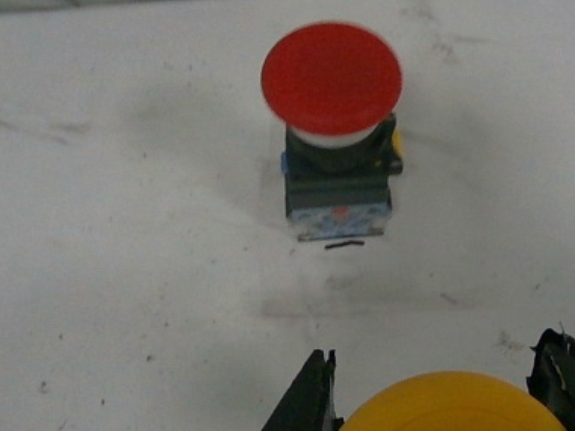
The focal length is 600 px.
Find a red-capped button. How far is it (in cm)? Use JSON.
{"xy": [329, 73], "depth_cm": 16.6}
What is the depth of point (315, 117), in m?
0.160
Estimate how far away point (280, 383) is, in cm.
20.0
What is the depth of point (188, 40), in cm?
26.9
